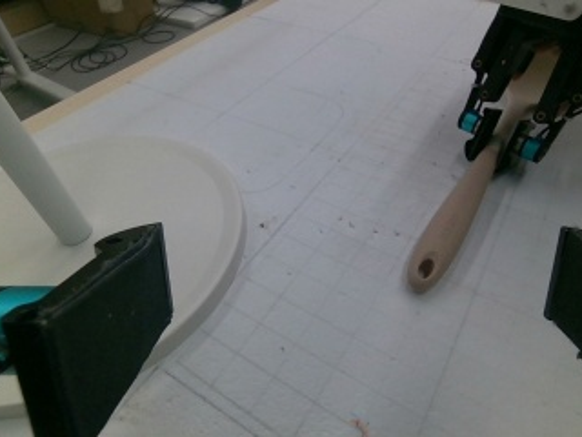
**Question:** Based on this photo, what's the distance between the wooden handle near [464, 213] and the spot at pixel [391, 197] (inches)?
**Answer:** 2.1 inches

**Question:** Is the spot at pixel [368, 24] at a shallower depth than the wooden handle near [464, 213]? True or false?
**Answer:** false

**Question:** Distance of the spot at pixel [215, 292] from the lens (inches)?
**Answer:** 9.1 inches

